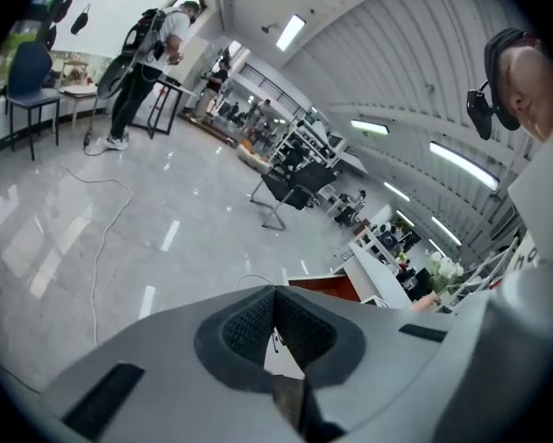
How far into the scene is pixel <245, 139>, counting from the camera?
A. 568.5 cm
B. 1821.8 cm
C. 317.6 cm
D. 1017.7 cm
C
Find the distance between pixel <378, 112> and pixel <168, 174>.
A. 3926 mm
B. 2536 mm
A
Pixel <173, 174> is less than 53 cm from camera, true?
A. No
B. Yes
A
